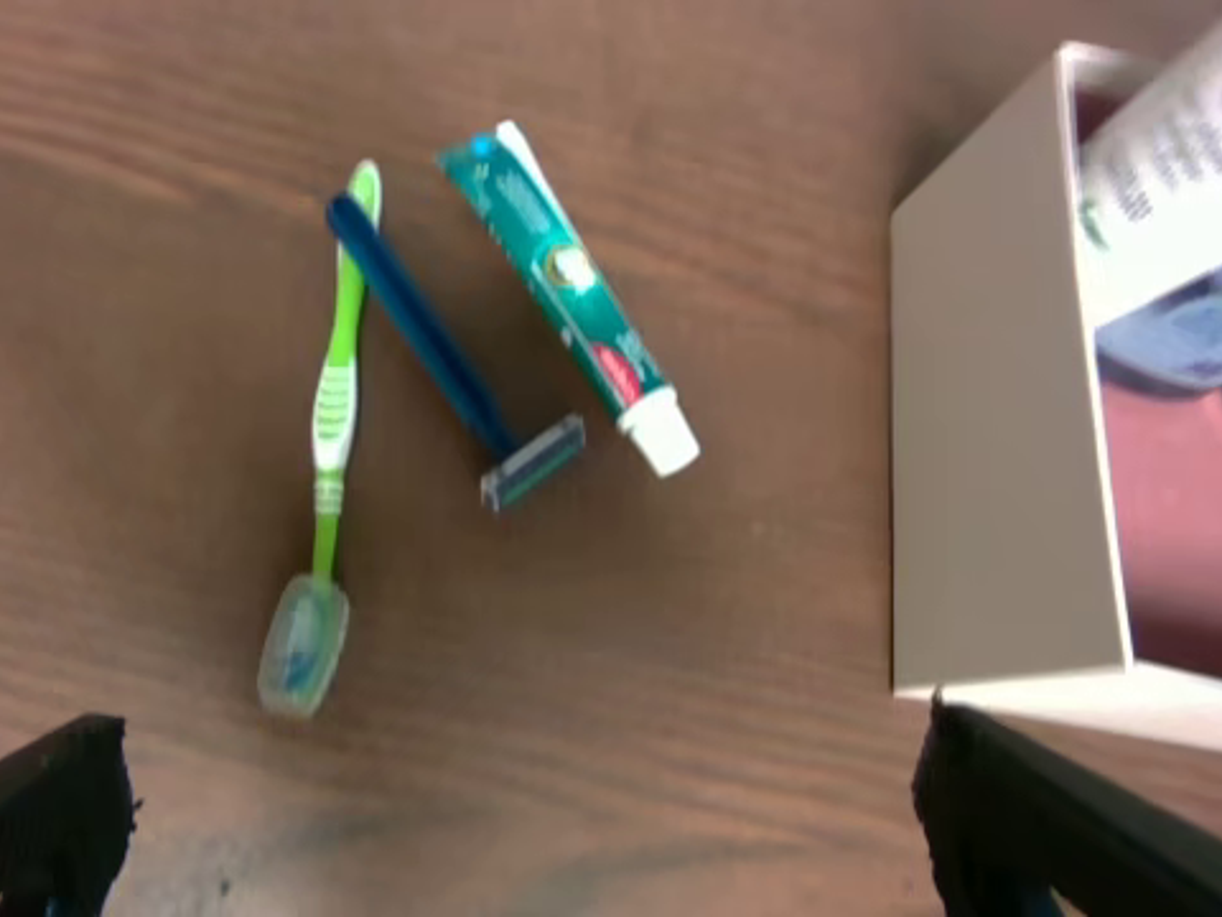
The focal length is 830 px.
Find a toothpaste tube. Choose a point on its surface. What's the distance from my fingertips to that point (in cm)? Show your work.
Where the fingertips would meet: at (499, 753), depth ~ 9.5 cm
Toothpaste tube: at (492, 169), depth ~ 29.9 cm
Ahead = object depth - fingertip depth = 29.9 - 9.5 = 20.4 cm
Right of the fingertips ~ -0.5 cm
Down from the fingertips ~ -13.9 cm
Total distance = sqrt(ahead**2 + right**2 + down**2) = sqrt(20.4**2 + (-0.5)**2 + (-13.9)**2) = 24.7 cm
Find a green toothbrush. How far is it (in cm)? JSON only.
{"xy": [311, 612], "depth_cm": 23.5}
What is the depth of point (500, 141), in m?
0.307
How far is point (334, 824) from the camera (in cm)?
23.4
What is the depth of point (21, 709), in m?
0.230
